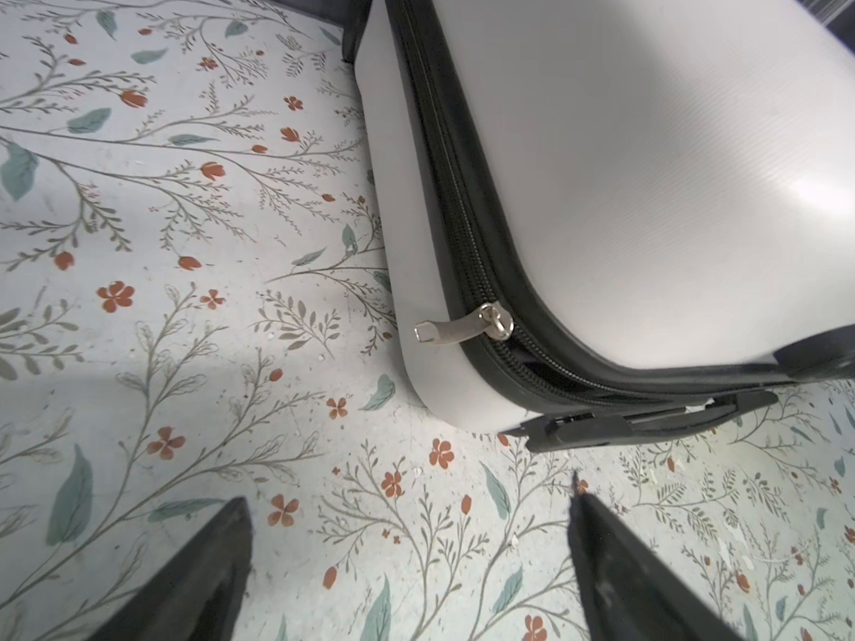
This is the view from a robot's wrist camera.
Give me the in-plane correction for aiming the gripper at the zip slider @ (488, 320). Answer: right: 32 millimeters; up: 11 millimeters
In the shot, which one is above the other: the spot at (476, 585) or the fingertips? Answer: the fingertips
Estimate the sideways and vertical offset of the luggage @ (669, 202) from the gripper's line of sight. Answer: right: 73 millimeters; up: 61 millimeters
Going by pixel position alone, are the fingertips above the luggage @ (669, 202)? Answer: no
